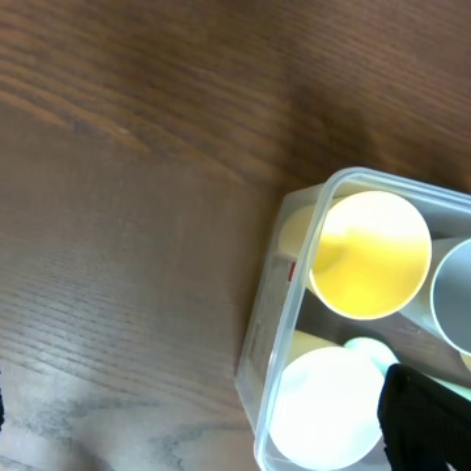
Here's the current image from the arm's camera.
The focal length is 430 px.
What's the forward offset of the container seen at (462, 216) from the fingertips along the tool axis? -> 7in
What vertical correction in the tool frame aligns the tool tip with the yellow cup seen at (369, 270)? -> 3in down
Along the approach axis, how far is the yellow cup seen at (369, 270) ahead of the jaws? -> 7in
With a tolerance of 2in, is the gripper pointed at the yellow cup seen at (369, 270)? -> No
